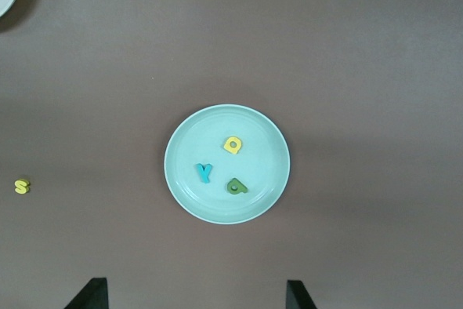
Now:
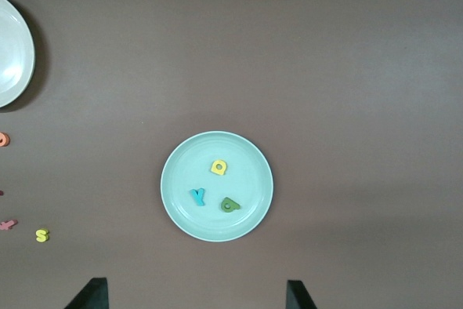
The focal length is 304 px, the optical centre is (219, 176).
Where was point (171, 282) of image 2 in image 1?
[160, 254]
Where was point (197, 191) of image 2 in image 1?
[203, 167]
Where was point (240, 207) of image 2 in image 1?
[247, 190]
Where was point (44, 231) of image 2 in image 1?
[24, 183]
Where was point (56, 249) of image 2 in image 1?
[37, 205]
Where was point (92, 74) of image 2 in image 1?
[98, 6]
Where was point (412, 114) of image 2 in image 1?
[454, 122]
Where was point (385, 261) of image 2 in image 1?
[380, 264]
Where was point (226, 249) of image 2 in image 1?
[224, 230]
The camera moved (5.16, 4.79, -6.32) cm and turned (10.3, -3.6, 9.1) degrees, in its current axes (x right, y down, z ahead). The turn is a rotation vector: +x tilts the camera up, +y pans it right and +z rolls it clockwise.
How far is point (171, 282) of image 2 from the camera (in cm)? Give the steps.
Match in image 1: (160, 254)
Lens distortion: small
Corrected for the turn = (160, 254) rotated by (-10.3, 3.6, -9.1) degrees = (195, 322)
Shift in y = 322 − 282 = 40 px
Pixels from centre = 322 − 176 = 146 px
Depth = (focal length × move down − pixels from centre × move ahead) / shift = (304 × 4.79 − 146 × (-6.32)) / 40 = (1456.16 − (-922.72)) / 40 = 2378.88 / 40 = 59.5 cm
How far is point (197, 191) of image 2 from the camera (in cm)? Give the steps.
Match in image 1: (203, 167)
Lens distortion: small
Corrected for the turn = (203, 167) rotated by (-10.3, 3.6, -9.1) degrees = (225, 223)
Shift in y = 223 − 191 = 32 px
Pixels from centre = 223 − 176 = 47 px
Depth = (focal length × move down − pixels from centre × move ahead) / shift = (304 × 4.79 − 47 × (-6.32)) / 32 = (1456.16 − (-297.04)) / 32 = 1753.2 / 32 = 54.8 cm
